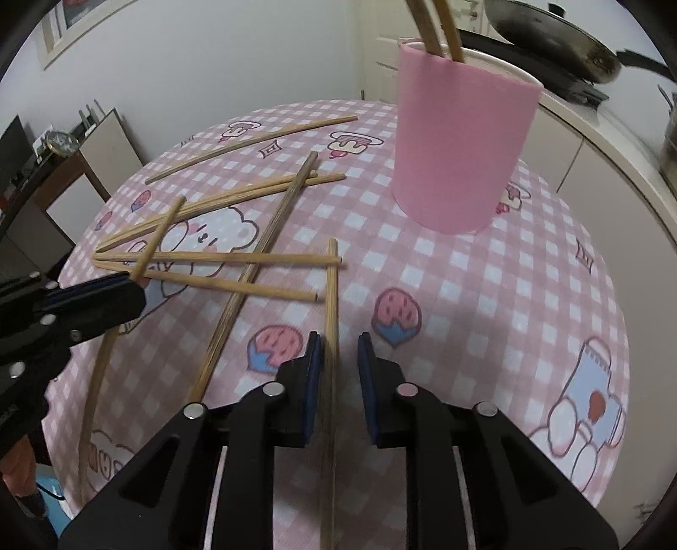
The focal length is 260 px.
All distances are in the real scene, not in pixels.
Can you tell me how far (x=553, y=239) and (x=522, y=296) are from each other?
0.072m

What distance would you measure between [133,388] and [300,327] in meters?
0.119

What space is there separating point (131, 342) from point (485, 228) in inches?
10.20

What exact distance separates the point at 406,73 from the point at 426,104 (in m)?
0.021

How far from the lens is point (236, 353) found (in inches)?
5.06

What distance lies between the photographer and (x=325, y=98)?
1.367 m

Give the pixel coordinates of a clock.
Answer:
(59,141)

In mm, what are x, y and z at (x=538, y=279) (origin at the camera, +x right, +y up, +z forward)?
(133, -2, 136)

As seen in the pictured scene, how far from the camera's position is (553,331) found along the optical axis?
0.384ft

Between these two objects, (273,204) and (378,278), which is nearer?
(378,278)

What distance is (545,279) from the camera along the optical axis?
13.6 cm

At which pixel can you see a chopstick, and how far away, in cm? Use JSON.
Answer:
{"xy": [332, 305], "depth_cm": 13.8}

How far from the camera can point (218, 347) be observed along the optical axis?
0.425 feet

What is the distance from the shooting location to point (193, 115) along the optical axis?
1086 mm

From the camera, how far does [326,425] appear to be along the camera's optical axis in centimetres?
10.7

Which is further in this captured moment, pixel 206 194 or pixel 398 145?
pixel 206 194

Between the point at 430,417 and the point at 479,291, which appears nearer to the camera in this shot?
the point at 430,417

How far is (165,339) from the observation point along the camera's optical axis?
0.440 ft

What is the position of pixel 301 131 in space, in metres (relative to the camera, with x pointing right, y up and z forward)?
(-0.038, 0.152, 0.245)
